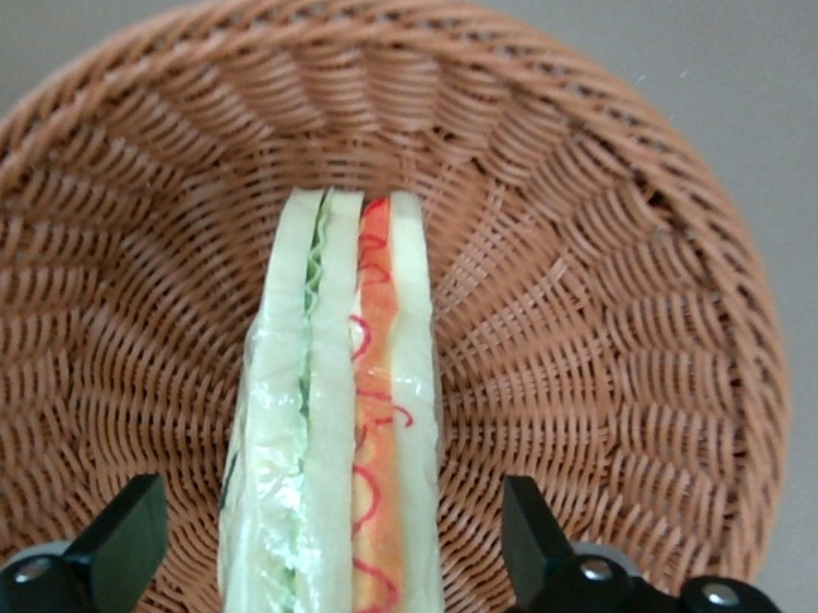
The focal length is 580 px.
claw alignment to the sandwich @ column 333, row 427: Left 0.0 inches, up 0.9 inches
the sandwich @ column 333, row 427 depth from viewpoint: 5.8 inches
